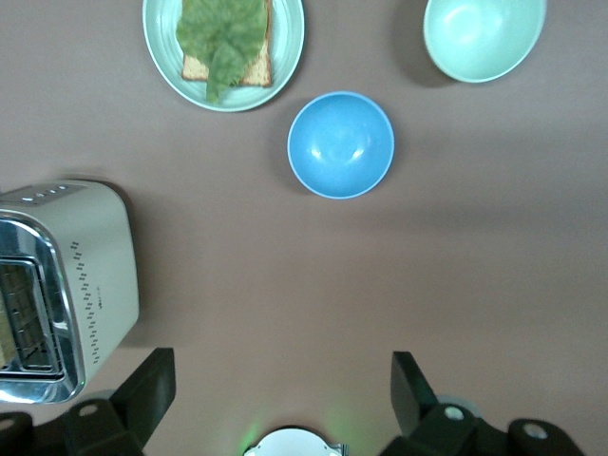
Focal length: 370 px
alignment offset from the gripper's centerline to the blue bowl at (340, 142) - 56 mm right, 156 mm up
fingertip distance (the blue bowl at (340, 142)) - 400 mm
